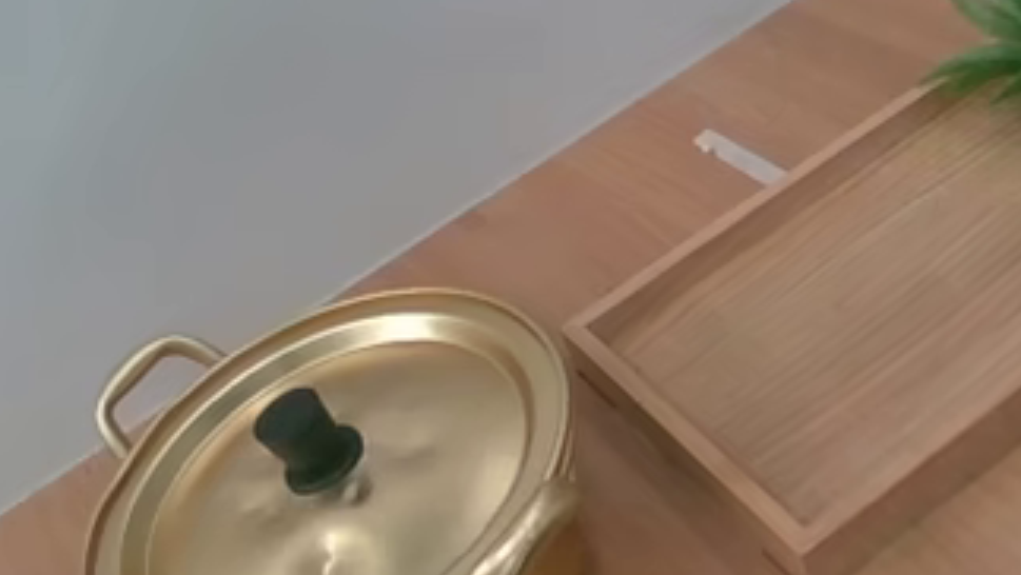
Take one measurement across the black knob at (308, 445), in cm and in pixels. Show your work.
Physical span ≈ 3.2 cm
Edges: (270, 407), (341, 478)
Span in the image = √((341 - 270)² + (478 - 407)²) = 100 px
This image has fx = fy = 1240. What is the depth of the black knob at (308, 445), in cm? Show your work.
Depth = focal length × physical span / span in the image = 1240 × 3.2 / 100 = 39.7 cm
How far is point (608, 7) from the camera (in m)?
0.616
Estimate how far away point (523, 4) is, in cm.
58.9
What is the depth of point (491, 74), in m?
0.598
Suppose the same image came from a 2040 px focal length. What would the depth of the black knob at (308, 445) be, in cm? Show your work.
Depth = focal length × physical span / span in the image = 2040 × 3.2 / 100 = 65.3 cm
